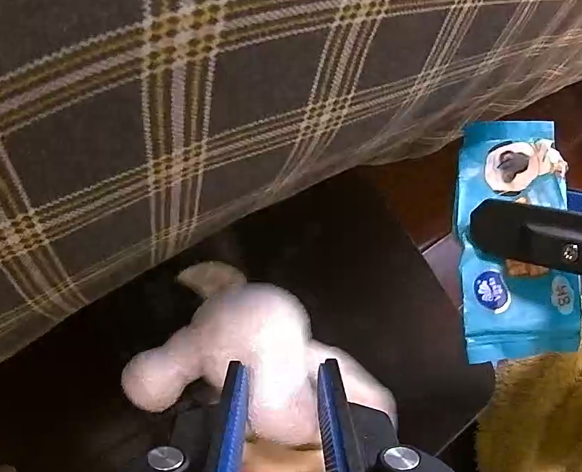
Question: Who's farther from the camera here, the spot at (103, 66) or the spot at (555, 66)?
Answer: the spot at (555, 66)

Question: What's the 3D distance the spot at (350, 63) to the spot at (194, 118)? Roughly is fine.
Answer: 0.04 meters

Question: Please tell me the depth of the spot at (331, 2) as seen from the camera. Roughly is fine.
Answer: 0.08 meters

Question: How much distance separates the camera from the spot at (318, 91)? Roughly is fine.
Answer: 0.10 meters

